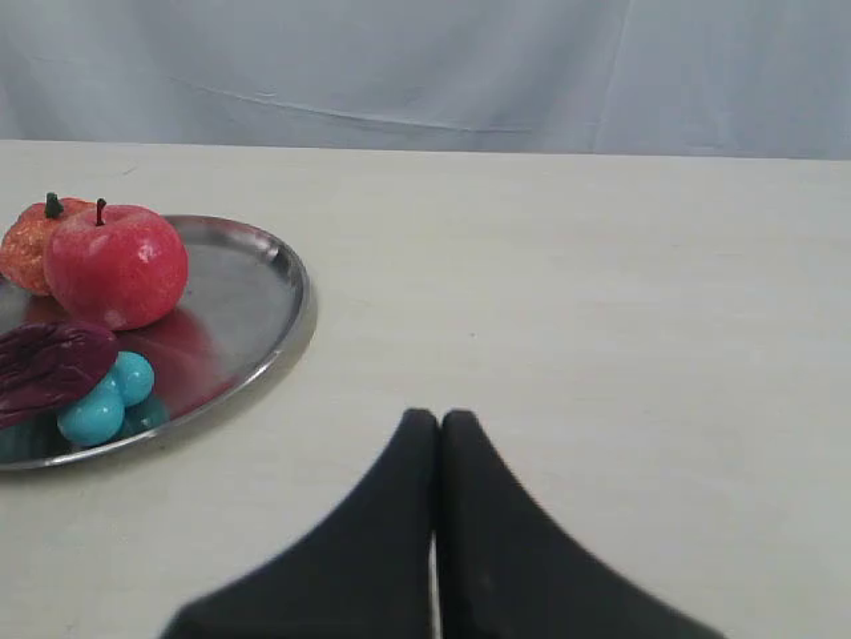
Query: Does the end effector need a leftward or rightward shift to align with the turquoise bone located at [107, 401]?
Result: left
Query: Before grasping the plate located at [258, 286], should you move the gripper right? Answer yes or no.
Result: No.
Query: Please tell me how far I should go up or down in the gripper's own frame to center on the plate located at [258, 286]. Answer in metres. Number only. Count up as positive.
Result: -0.086
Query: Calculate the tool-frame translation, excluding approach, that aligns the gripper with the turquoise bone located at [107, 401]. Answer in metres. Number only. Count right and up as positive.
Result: [-0.166, -0.101]
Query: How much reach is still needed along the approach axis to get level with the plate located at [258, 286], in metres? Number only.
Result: 0.343
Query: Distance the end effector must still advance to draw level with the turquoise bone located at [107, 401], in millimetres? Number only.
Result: 207
